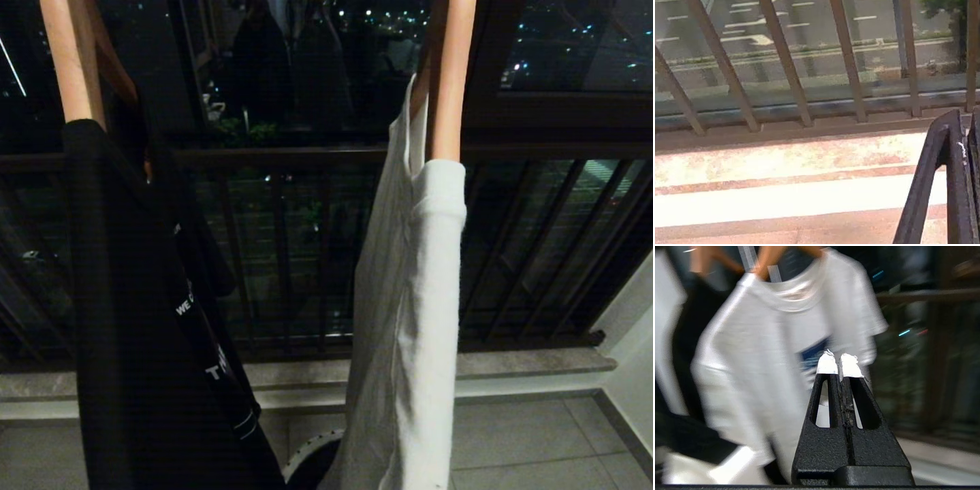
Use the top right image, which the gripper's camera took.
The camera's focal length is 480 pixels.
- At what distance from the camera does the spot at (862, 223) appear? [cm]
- 133.5 cm.
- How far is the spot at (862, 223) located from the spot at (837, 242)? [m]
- 0.084 m.
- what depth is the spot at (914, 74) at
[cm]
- 103.9 cm.
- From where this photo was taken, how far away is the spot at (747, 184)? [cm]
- 120.1 cm.
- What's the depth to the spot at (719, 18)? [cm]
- 102.2 cm.
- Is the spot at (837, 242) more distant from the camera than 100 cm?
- Yes.
